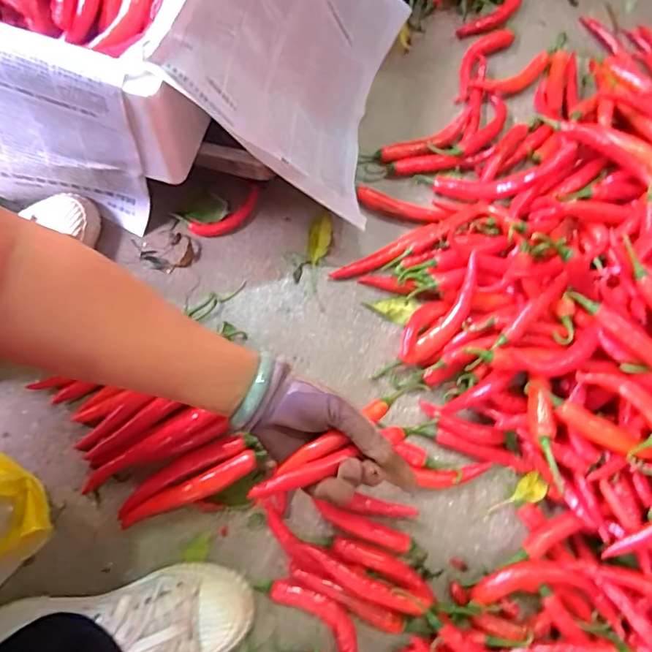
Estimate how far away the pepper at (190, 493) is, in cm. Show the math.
Edges: (122, 526), (257, 458)
True size ≈ 15.5 cm
Size in pixels = √((257 - 122)² + (526 - 458)²) = 151 px
Focal length ≈ 480 px
Depth = focal length × true size / size in pixels = 480 × 15.5 / 151 = 49.3 cm
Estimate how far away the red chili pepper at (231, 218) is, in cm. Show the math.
Edges: (188, 228), (259, 186)
True size ≈ 10.1 cm
Size in pixels = √((259 - 188)² + (228 - 186)²) = 82 px
Depth = focal length × true size / size in pixels = 480 × 10.1 / 82 = 59.1 cm
